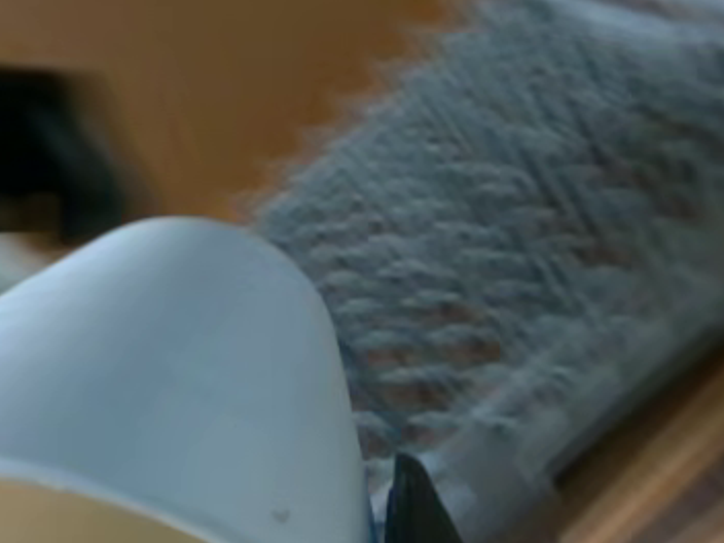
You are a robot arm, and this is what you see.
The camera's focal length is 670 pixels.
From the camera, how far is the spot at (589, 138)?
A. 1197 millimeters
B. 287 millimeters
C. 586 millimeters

C. 586 millimeters

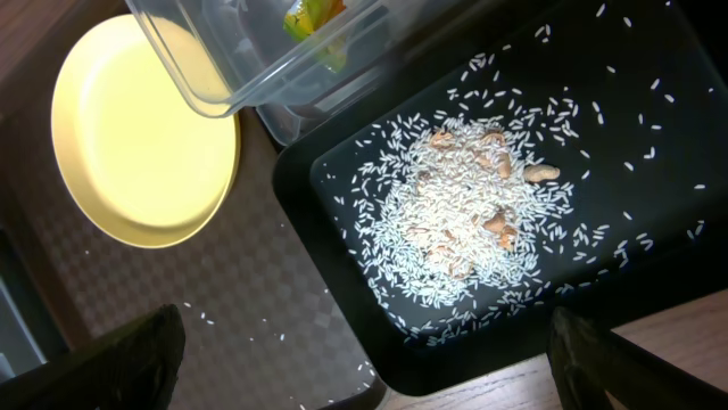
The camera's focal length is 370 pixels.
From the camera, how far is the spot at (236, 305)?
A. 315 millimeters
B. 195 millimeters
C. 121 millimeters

A. 315 millimeters

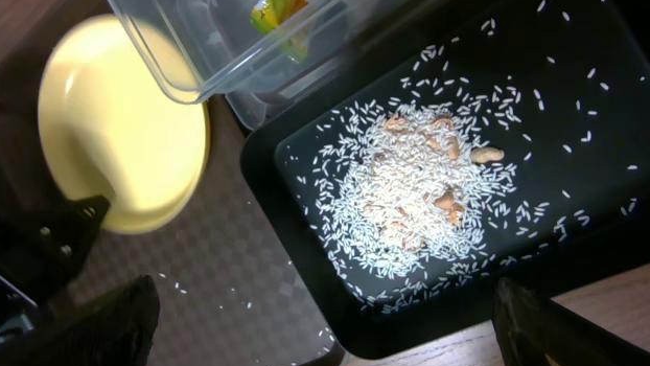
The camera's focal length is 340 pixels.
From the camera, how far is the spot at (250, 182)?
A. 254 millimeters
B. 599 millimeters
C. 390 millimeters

A. 254 millimeters

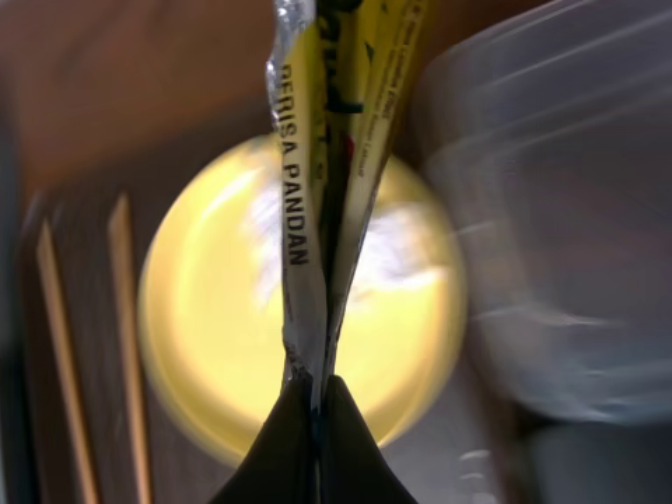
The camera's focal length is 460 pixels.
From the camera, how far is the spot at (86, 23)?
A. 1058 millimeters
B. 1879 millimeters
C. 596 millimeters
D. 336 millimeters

D. 336 millimeters

